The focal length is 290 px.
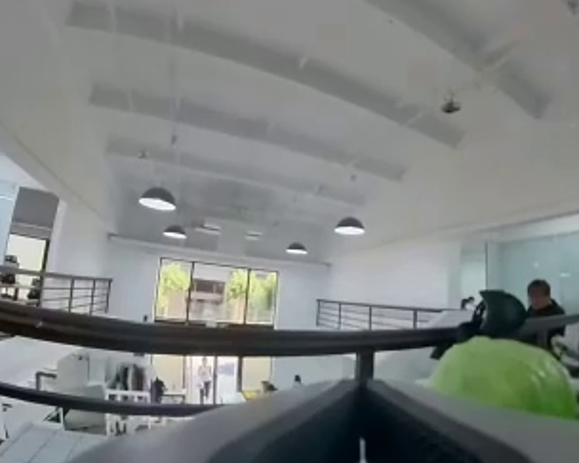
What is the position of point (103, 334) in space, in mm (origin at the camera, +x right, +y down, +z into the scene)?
(-483, 254, 682)

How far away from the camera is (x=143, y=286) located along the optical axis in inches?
222.59

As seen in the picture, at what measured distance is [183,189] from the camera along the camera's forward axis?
5.71m

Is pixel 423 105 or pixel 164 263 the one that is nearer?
pixel 423 105

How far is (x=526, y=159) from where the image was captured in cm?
291.8

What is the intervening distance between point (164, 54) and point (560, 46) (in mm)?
4297

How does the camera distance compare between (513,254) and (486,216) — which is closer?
(486,216)

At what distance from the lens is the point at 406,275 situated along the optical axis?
4.91m

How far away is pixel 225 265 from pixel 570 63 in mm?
6527

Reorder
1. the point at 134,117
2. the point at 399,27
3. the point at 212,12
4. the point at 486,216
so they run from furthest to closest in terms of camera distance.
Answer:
the point at 134,117 → the point at 486,216 → the point at 212,12 → the point at 399,27

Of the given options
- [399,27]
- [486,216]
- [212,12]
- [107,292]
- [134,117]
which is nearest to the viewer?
[399,27]

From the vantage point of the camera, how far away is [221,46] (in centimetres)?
292.9

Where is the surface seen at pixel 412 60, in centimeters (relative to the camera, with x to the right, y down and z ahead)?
(126.9, -191.6, 270.2)

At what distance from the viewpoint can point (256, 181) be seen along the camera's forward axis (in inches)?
208.91

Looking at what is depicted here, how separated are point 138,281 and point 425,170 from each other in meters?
5.89

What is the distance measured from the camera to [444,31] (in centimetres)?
216.4

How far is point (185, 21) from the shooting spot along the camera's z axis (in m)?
2.69

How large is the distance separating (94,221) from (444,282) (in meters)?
6.26

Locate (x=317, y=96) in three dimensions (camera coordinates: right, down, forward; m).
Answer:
(0.315, -1.787, 3.607)

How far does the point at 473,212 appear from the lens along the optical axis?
359.5 centimetres

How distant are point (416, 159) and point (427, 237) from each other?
140.7cm

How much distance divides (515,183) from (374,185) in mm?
2723
